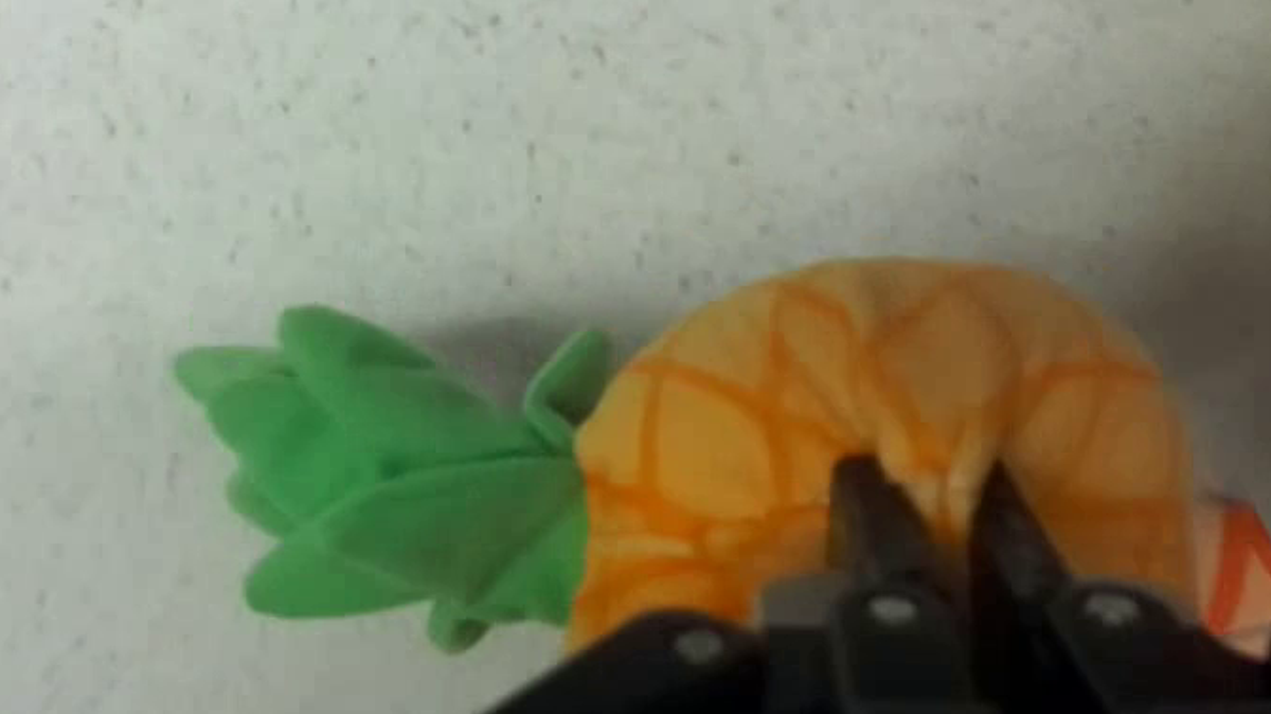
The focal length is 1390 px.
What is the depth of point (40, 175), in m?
0.275
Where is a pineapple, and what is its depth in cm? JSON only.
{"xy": [593, 506], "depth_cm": 18.2}
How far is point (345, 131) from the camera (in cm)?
28.1
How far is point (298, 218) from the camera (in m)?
0.285
